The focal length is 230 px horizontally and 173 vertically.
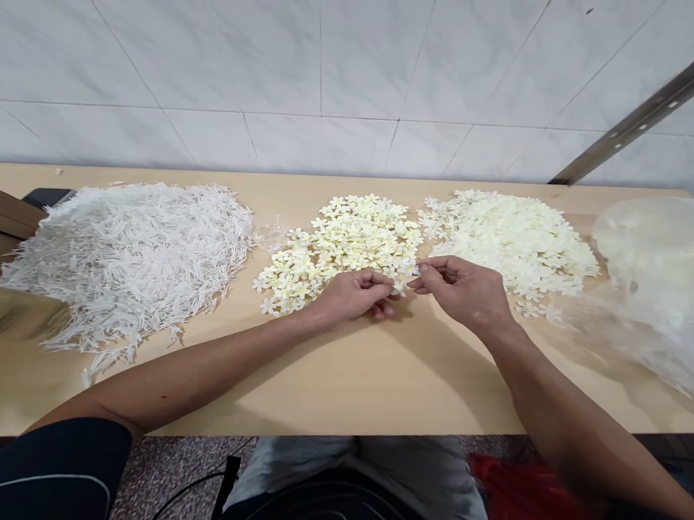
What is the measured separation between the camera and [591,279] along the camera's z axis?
432mm

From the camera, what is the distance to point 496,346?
0.846 feet

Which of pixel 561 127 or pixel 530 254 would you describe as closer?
pixel 530 254

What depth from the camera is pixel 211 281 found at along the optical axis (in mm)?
354

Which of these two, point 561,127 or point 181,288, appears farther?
point 561,127

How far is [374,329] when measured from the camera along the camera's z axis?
0.34 metres

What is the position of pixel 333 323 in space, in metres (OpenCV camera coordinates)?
(-0.017, 0.103, 0.279)

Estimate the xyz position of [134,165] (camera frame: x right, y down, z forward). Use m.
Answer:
(-0.529, -0.313, 0.543)

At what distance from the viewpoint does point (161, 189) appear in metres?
0.44

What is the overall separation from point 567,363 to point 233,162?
80.8 cm

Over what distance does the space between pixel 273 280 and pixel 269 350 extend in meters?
0.15

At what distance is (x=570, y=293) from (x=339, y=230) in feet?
1.37

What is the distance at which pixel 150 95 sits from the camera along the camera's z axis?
0.38 meters

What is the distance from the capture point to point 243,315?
13.23 inches

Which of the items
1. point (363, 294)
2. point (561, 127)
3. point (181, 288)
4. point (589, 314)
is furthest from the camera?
point (561, 127)

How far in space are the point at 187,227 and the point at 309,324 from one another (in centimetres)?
30.1

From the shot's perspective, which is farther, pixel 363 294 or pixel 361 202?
pixel 361 202

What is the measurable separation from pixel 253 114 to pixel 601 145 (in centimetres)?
74.3

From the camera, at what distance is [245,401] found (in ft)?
0.90

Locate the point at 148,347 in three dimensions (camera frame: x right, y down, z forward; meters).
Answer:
(-0.272, 0.158, 0.307)

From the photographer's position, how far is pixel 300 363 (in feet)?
0.99

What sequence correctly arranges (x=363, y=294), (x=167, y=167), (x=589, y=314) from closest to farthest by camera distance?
(x=363, y=294) → (x=589, y=314) → (x=167, y=167)

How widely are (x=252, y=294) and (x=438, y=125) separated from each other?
551 mm
